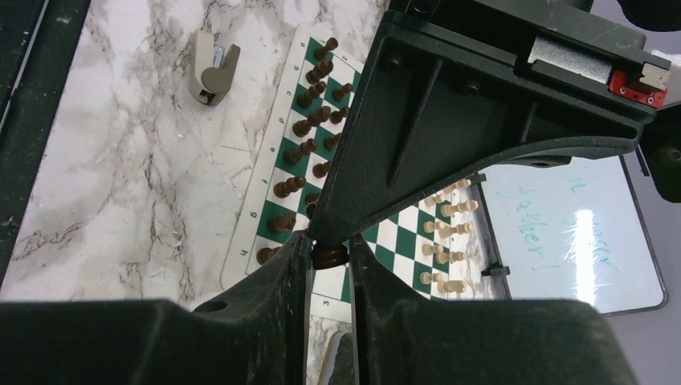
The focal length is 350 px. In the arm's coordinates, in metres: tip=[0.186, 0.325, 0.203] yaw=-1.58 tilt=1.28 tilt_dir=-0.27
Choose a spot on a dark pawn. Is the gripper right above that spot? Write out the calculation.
Dark pawn: pixel (294, 154)
Spot straight below the gripper: (193, 272)
Error right in the picture ≈ 0.080 m
Error up in the picture ≈ 0.123 m
Picture right, in the arm's axes = (cos(yaw), sin(yaw)) = (cos(-1.58), sin(-1.58)) = (-0.009, -1.000)
Picture up, in the arm's axes = (-sin(yaw), cos(yaw)) = (1.000, -0.009)
Move = error right * picture right + error up * picture up = 0.080 * (-0.009, -1.000) + 0.123 * (1.000, -0.009) = (0.122, -0.081) m
Target = tip + move = (0.186, 0.325) + (0.122, -0.081) = (0.308, 0.244) m
Length of the move = sqrt(0.122^2 + (-0.081)^2) = 0.146 m
Lined up (within 0.02 m)? 0.146 >= 0.02, so no
